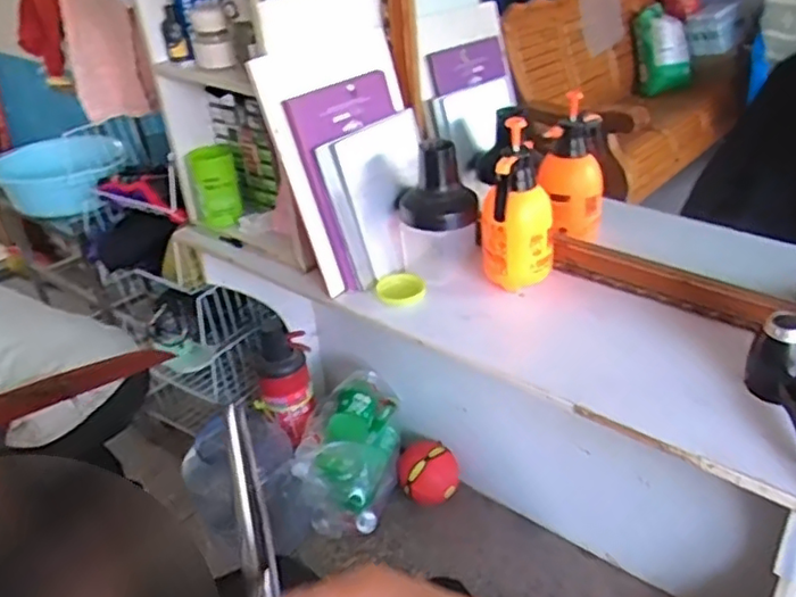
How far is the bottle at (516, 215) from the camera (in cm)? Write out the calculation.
Edges: (513, 116), (519, 291)
True size ≈ 31.7 cm
Size in the image = √((519 - 513)² + (291 - 116)²) = 175 px
Focal length ≈ 680 px
Depth = focal length × true size / size in the image = 680 × 31.7 / 175 = 123.2 cm
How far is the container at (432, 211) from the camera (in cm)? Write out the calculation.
Edges: (436, 138), (436, 284)
True size ≈ 28.2 cm
Size in the image = 284 - 138 = 146 px
Depth = focal length × true size / size in the image = 680 × 28.2 / 146 = 131.3 cm
